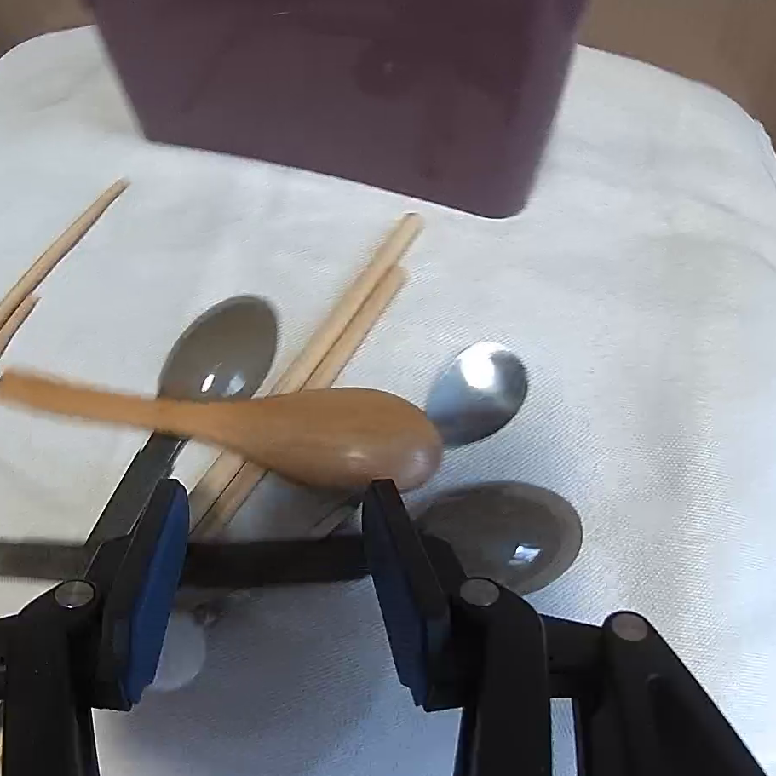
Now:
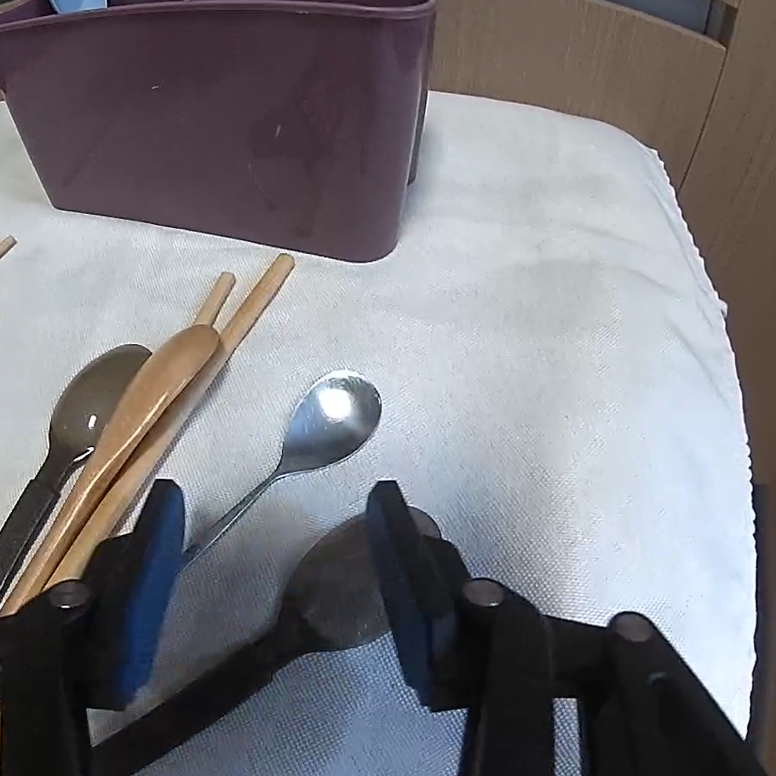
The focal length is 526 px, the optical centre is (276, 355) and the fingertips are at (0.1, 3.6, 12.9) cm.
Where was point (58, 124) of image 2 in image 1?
[151, 48]
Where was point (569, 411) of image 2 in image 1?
[700, 397]
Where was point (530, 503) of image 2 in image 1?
[662, 490]
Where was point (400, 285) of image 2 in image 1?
[536, 247]
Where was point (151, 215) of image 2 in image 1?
[259, 152]
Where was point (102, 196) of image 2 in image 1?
[205, 129]
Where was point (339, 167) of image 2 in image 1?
[474, 114]
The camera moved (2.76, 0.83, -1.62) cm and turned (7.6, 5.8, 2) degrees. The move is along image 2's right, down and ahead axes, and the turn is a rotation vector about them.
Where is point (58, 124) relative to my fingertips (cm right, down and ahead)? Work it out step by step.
In image 1: (151, 48)
Lens distortion: too large to triangulate
Depth ≈ 19.6 cm
Right of the camera ≈ -9.4 cm
Down from the camera ≈ -9.9 cm
Offset = (right, down, depth) − fingertips = (-9.4, -9.9, 19.6) − (0.1, 3.6, 12.9) = (-9.5, -13.5, 6.7) cm
Would the fingertips close on that exact spot? no
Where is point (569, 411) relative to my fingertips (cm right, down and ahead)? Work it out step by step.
In image 1: (700, 397)
Lens distortion: too large to triangulate
Depth ≈ 16.1 cm
Right of the camera ≈ 10.1 cm
Down from the camera ≈ 1.9 cm
Offset = (right, down, depth) − fingertips = (10.1, 1.9, 16.1) − (0.1, 3.6, 12.9) = (10.0, -1.7, 3.2) cm
Would the fingertips close on that exact spot? no
